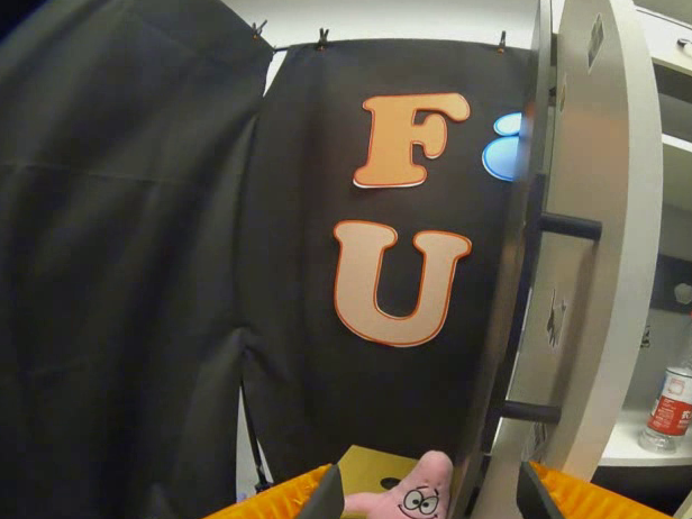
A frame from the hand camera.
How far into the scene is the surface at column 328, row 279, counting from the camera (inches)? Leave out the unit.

36.8

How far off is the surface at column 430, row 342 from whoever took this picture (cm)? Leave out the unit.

83.5

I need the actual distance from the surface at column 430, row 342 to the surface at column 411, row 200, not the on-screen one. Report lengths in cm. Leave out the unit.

39.9

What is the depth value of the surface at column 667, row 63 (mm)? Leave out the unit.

270

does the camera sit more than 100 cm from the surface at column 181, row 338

Nope

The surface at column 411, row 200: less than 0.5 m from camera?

Nope

